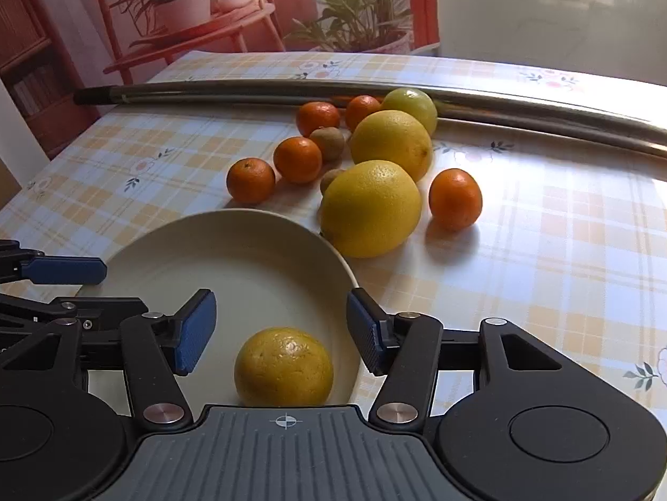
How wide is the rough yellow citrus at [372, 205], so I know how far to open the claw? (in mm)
61
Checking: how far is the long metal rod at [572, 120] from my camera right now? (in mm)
251
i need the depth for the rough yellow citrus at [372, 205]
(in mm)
214
